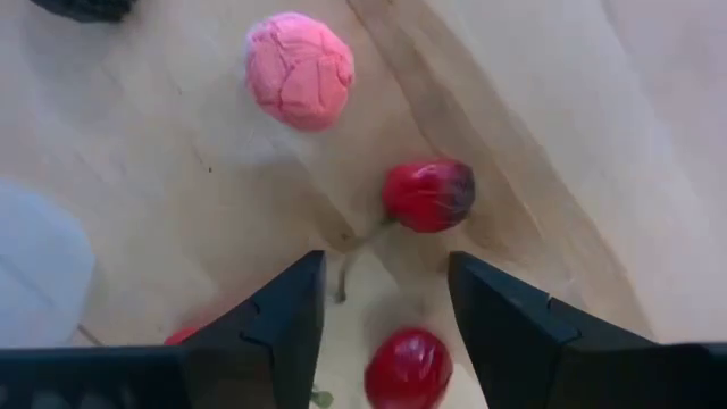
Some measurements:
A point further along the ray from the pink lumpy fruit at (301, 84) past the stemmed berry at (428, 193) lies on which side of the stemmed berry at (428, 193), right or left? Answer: right
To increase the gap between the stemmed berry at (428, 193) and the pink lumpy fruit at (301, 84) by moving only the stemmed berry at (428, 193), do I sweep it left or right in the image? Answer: right
